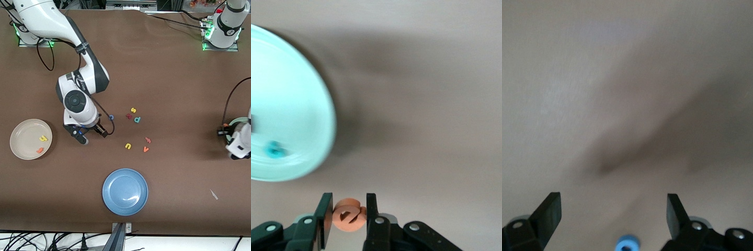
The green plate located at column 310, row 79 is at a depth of 21.4 cm.
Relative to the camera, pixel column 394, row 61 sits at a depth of 21.8 cm.
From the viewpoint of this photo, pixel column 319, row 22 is 19.9 cm away.
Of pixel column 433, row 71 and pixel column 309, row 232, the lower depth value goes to pixel column 309, row 232.
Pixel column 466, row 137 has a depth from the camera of 26.3 cm.
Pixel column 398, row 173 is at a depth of 29.1 cm.
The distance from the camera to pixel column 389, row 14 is 19.7 cm.
